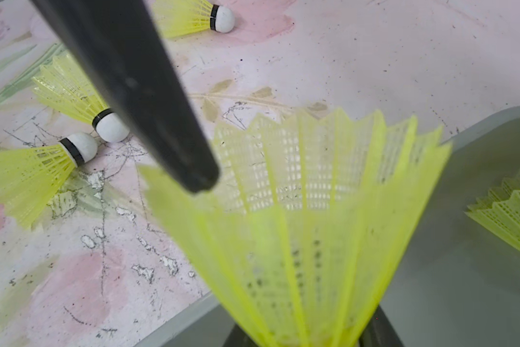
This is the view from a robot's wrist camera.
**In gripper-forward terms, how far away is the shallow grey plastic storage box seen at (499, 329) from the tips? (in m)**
0.067

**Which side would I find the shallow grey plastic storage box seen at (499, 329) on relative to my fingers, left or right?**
right

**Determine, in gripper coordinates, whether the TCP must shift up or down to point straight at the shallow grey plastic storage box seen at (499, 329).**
down

